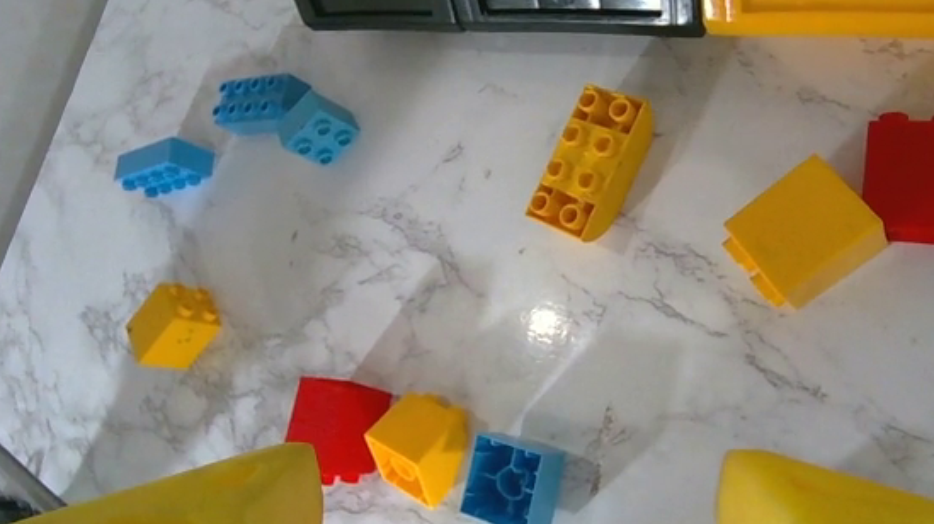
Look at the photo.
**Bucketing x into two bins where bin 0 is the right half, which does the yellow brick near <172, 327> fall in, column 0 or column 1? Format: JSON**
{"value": "column 1"}

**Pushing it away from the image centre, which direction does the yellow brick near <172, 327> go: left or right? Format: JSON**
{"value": "left"}

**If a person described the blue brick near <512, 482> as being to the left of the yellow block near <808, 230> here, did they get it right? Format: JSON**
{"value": "yes"}

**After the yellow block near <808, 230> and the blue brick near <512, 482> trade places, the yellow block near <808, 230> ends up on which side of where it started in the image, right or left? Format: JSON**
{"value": "left"}

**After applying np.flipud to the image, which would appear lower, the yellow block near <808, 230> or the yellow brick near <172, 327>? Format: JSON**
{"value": "the yellow block"}

